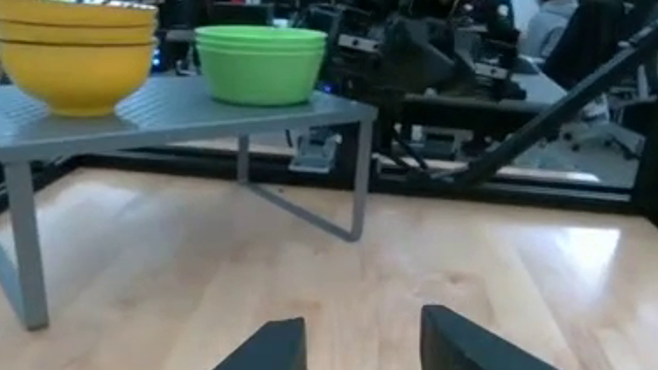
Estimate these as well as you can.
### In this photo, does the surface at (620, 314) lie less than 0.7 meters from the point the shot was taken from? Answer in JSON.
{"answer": true}

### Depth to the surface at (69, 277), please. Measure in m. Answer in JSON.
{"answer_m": 0.453}

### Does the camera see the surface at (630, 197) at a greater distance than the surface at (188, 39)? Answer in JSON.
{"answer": false}

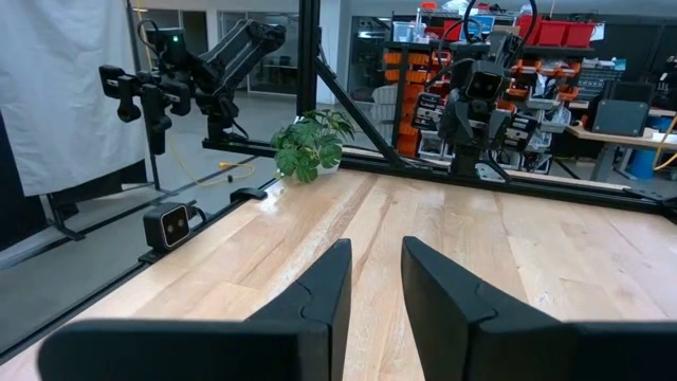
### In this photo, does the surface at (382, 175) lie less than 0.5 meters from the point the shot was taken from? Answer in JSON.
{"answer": false}

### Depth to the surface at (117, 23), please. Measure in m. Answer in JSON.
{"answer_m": 2.633}

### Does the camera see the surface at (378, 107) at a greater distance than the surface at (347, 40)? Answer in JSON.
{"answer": false}

